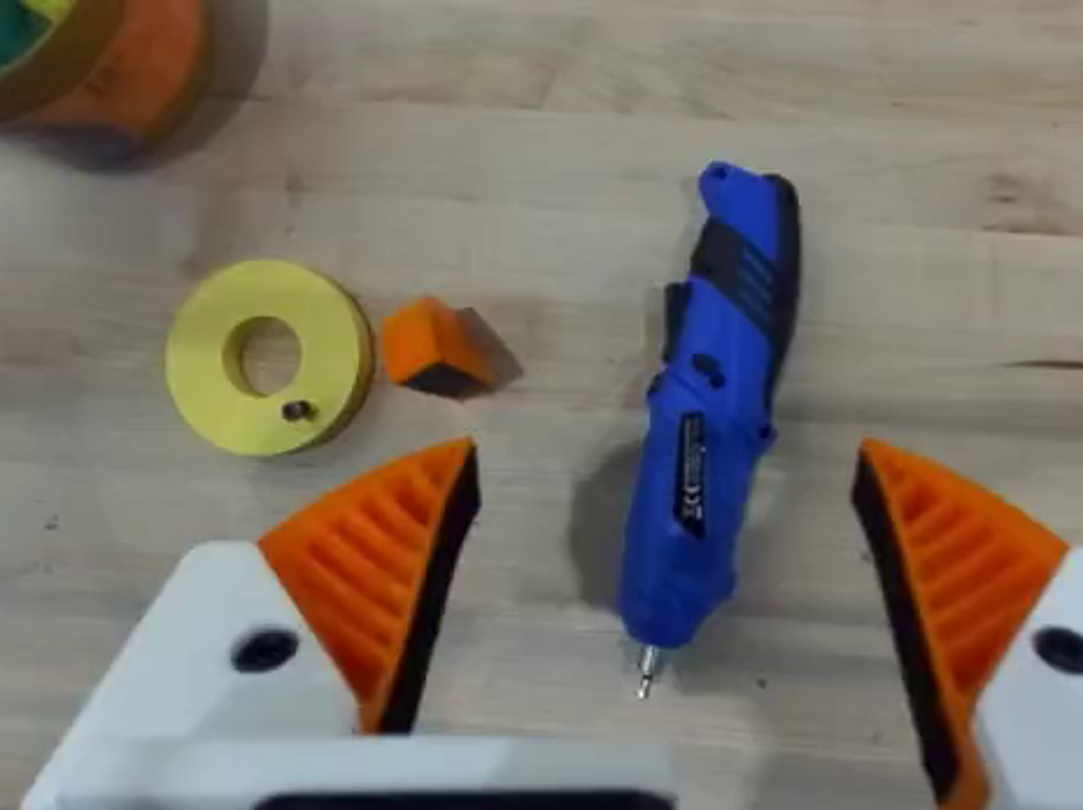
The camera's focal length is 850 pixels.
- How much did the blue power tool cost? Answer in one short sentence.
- The photo doesn't show what the blue tool cost, so I can't tell.
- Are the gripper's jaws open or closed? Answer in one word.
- Open
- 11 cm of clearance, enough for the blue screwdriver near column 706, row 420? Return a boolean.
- True
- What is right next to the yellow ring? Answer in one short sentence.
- A small orange block is right next to the yellow ring.
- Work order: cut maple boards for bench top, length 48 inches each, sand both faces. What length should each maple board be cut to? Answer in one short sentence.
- Each maple board should be cut to 48 inches.
